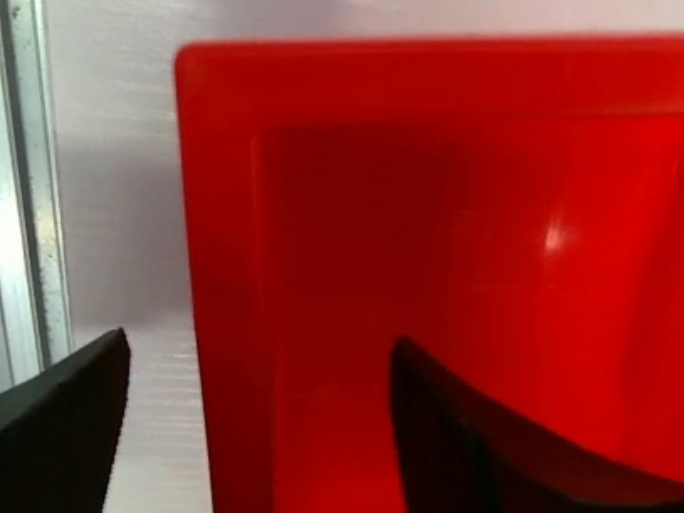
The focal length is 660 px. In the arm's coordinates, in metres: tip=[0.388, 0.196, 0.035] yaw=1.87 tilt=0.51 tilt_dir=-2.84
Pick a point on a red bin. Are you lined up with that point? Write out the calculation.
Red bin: pixel (452, 81)
Where the gripper would land: (255, 346)
Offset right in the image ≈ 0.029 m
Offset up in the image ≈ 0.062 m
Image right, in the arm's axes = (cos(yaw), sin(yaw)) = (cos(1.87), sin(1.87)) = (-0.295, 0.956)
Image up, in the arm's axes = (-sin(yaw), cos(yaw)) = (-0.956, -0.295)
Move = offset right * image right + offset up * image up = 0.029 * (-0.295, 0.956) + 0.062 * (-0.956, -0.295) = (-0.068, 0.009) m
Goal = tip + move = (0.388, 0.196) + (-0.068, 0.009) = (0.320, 0.205) m
Distance to move = sqrt((-0.068)^2 + 0.009^2) = 0.069 m
Lined up (within 0.02 m)? 0.069 >= 0.02, so no
